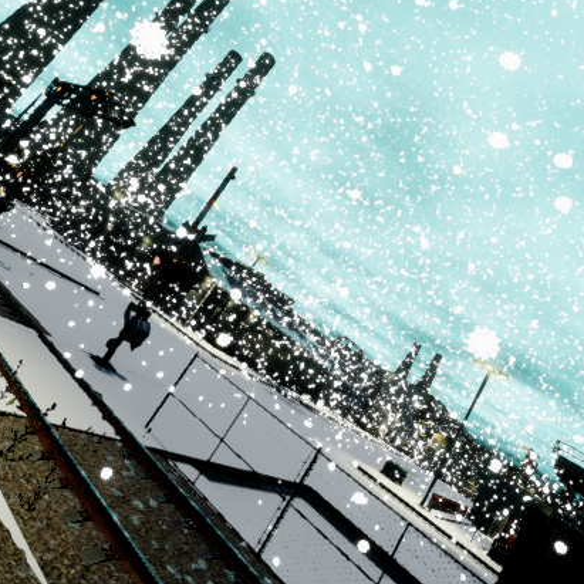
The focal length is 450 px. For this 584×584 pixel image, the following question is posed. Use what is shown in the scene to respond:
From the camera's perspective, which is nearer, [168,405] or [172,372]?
[168,405]

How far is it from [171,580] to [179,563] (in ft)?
1.69

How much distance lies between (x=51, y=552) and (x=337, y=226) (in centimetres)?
713

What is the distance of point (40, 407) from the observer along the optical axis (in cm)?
892

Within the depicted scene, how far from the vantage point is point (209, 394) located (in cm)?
2270

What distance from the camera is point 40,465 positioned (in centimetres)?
720

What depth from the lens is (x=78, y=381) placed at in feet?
37.5

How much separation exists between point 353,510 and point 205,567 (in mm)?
10712

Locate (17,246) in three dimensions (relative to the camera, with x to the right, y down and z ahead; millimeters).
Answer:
(-15636, -2819, 27657)

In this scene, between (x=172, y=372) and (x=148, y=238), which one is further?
(x=148, y=238)

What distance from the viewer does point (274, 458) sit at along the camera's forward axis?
1692 cm

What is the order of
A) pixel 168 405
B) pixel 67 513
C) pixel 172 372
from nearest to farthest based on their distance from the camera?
1. pixel 67 513
2. pixel 168 405
3. pixel 172 372

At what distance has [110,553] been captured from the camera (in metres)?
6.05

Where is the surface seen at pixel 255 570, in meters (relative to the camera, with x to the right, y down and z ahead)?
(-0.55, 4.50, 8.08)

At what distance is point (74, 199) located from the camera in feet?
230

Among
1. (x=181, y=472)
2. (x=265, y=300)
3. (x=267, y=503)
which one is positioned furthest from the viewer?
(x=265, y=300)

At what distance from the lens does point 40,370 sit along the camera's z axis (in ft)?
35.2

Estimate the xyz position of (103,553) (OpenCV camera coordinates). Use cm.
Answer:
(-222, 307, 604)

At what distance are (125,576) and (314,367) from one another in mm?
43456

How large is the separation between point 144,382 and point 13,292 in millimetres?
6443

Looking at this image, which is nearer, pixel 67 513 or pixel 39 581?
pixel 39 581

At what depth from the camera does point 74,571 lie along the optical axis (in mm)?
5639

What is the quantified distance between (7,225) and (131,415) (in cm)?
3024
